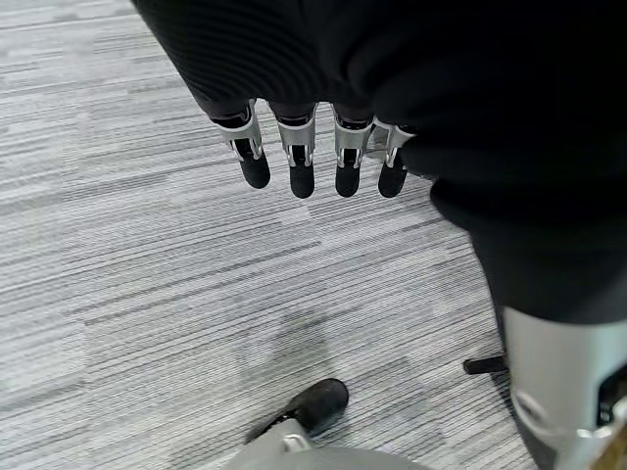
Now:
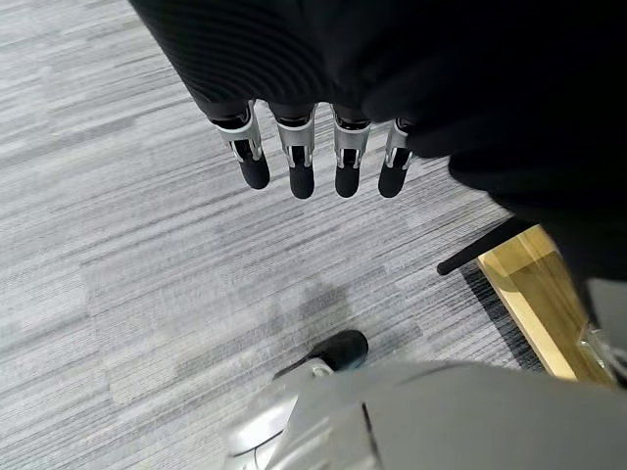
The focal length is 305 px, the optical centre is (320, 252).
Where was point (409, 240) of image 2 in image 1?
[434, 329]
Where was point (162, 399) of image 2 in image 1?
out of view
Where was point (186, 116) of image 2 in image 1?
[218, 176]
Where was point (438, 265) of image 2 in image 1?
[464, 362]
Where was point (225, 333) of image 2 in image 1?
[229, 419]
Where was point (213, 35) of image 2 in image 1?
on the gripper
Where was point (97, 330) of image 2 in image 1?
[90, 400]
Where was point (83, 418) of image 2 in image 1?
out of view
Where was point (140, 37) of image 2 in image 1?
[182, 96]
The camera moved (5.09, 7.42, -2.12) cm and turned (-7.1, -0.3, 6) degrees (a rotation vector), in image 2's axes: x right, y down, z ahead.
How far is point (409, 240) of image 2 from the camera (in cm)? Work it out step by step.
Same point in image 1: (434, 329)
Lens distortion: small
With the camera's turn undone = (434, 329) rotated by (7.1, 0.3, -6) degrees = (439, 278)
Parallax in y = 278 - 240 = 38 px
Pixels from centre = 278 - 252 = 26 px
Depth = (focal length * move down - pixels from centre * move ahead) / parallax = (305 * 7.42 - 26 * (-2.12)) / 38 = (2263.1 - (-55.12)) / 38 = 2318.22 / 38 = 61.0 cm
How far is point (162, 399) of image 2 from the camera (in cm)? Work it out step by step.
Same point in image 1: out of view, so can't triangulate
Depth ~ 50.1 cm
